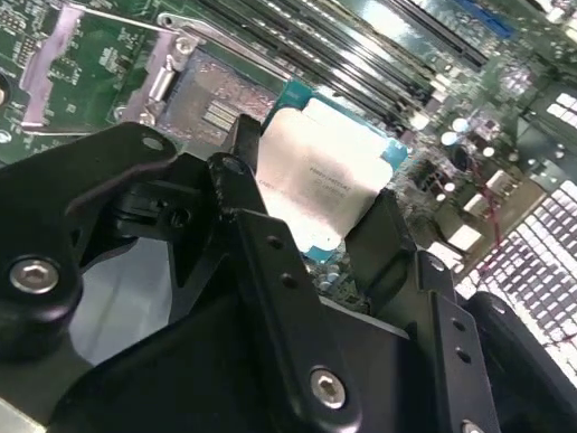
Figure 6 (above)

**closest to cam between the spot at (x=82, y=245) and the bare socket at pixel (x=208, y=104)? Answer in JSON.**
{"estimate": "spot at (x=82, y=245)"}

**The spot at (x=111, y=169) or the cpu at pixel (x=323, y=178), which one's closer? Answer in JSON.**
{"estimate": "spot at (x=111, y=169)"}

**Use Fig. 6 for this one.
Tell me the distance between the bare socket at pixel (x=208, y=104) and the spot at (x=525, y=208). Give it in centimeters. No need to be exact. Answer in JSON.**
{"estimate_cm": 18}

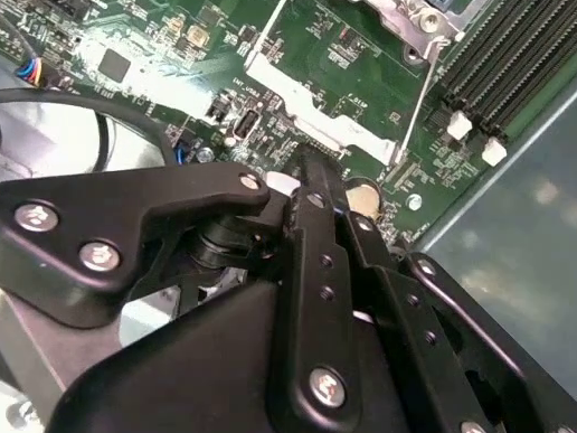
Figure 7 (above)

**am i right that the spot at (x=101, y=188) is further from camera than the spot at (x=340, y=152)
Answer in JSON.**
{"estimate": false}

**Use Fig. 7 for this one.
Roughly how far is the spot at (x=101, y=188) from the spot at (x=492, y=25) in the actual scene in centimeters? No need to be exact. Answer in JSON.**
{"estimate_cm": 17}

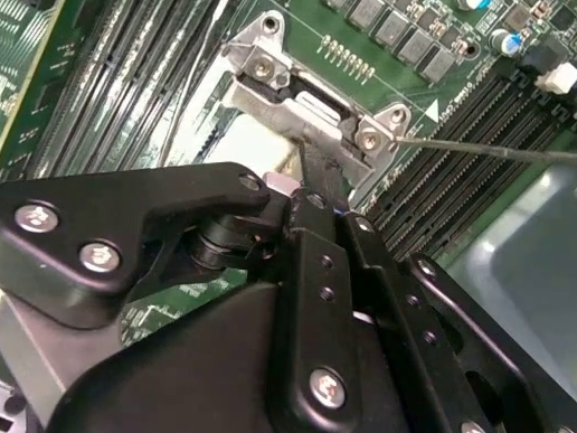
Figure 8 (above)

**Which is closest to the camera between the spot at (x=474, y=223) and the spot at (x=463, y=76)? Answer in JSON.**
{"estimate": "spot at (x=463, y=76)"}

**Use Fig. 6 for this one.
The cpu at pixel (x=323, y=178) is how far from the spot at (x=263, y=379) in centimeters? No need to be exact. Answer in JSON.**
{"estimate_cm": 8}

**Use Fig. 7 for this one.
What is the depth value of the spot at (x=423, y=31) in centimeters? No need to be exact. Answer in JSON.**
{"estimate_cm": 17}

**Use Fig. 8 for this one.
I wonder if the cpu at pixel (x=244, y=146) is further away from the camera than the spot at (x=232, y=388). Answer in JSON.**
{"estimate": true}

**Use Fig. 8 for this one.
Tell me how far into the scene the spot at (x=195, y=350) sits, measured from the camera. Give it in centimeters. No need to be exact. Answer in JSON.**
{"estimate_cm": 7}

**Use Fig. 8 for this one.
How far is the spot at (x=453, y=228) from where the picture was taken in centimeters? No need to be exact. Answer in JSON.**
{"estimate_cm": 19}

